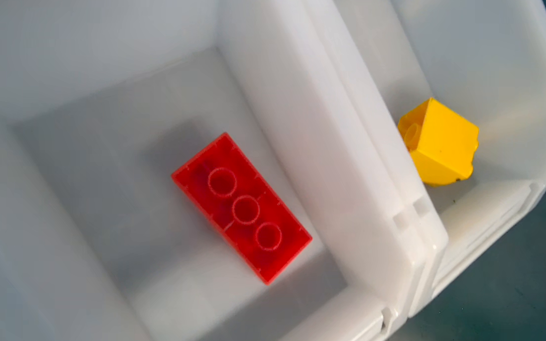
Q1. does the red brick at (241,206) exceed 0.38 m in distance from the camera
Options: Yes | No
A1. No

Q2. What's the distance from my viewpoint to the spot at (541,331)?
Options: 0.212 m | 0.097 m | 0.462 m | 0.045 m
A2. 0.212 m

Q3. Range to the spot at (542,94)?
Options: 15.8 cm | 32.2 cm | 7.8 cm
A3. 15.8 cm

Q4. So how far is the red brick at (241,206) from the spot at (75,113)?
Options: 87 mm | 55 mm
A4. 87 mm

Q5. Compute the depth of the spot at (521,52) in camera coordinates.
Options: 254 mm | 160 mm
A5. 160 mm

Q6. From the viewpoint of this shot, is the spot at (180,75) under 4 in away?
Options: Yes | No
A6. No

